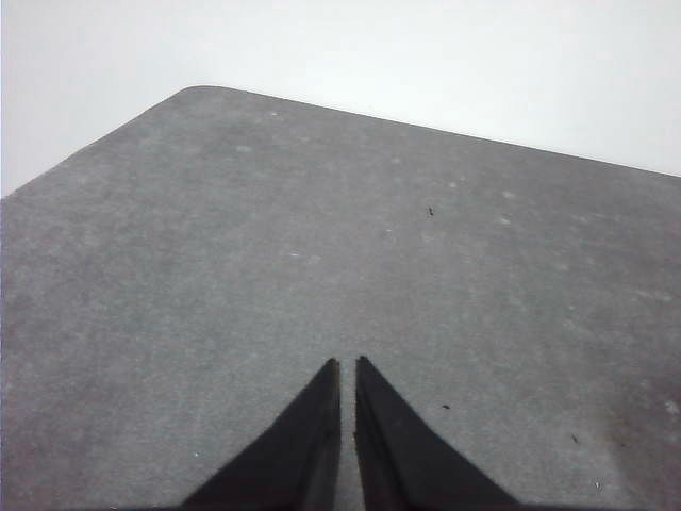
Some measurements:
Seen from the camera, the surface at (505, 228) lies at a depth of 48.5 cm.
The actual distance between the surface at (505, 228) and the surface at (95, 99) is close to 61.9 cm.
Ranking the surface at (583, 250) and the surface at (389, 380) by depth, the farther comes out as the surface at (583, 250).
The surface at (562, 18) is at a depth of 61.9 cm.
The 3D distance between the surface at (389, 380) and the surface at (562, 18) comes to 55.9 cm.
